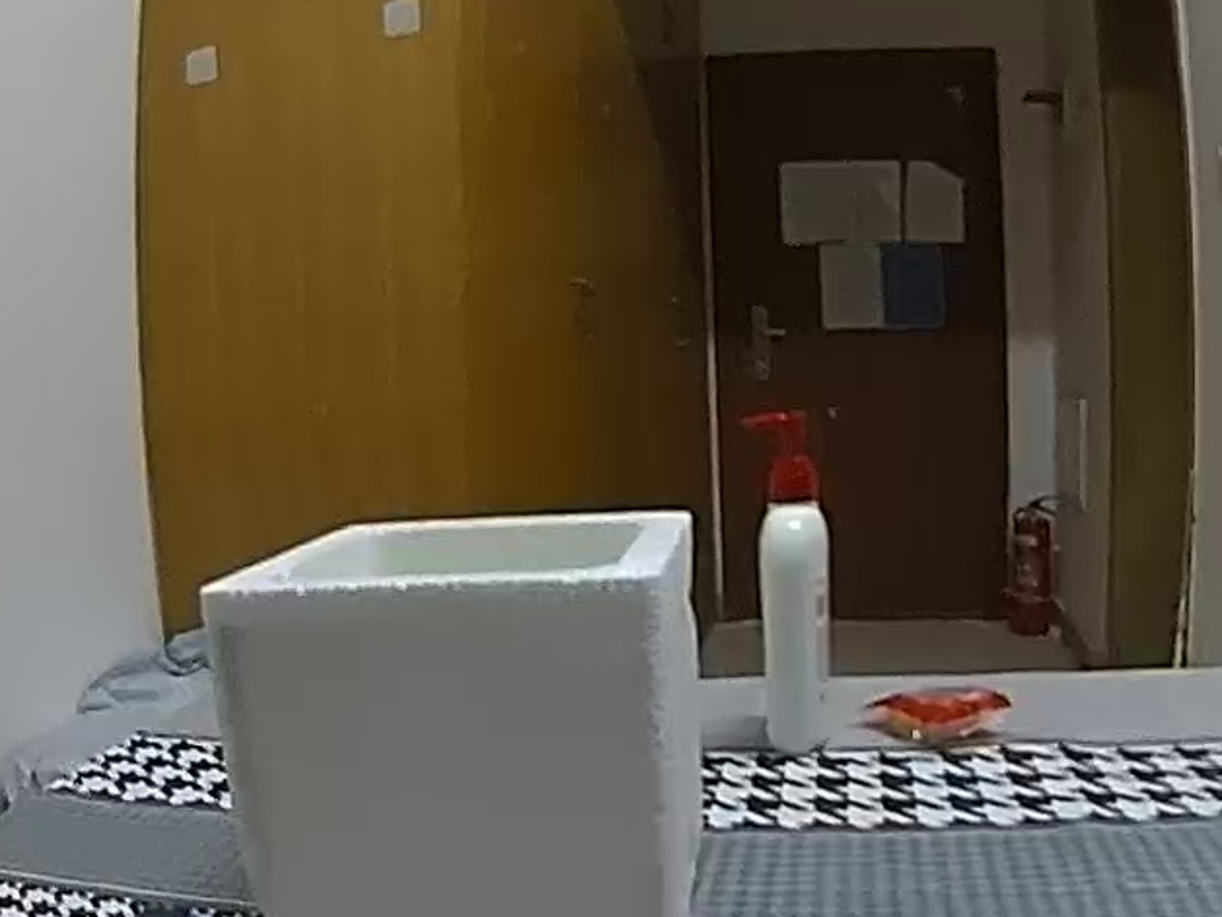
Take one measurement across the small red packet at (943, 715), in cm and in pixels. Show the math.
True size ≈ 8.5 cm
Opposite edges: (871, 721), (1009, 710)
Size in pixels = √((1009 − 871)² + (721 − 710)²) = 138 px
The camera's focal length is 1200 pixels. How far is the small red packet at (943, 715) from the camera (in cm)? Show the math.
Depth = focal length × true size / size in pixels = 1200 × 8.5 / 138 = 73.9 cm
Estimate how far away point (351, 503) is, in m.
1.789
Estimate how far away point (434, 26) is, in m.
1.633
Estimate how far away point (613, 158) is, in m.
2.675
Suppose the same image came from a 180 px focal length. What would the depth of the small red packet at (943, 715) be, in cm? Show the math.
Depth = focal length × true size / size in pixels = 180 × 8.5 / 138 = 11.1 cm
